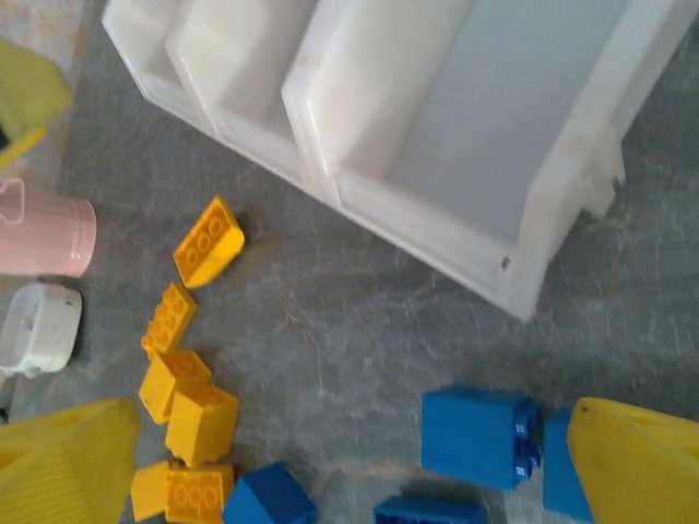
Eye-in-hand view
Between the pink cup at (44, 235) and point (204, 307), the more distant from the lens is the pink cup at (44, 235).
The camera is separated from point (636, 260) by 17.3 cm.
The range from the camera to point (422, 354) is 22.2 cm.
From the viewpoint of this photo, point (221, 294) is 32.3 cm away.
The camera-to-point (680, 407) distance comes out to 15.9 cm.
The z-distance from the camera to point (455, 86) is 22.6 cm.
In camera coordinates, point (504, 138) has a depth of 20.9 cm.
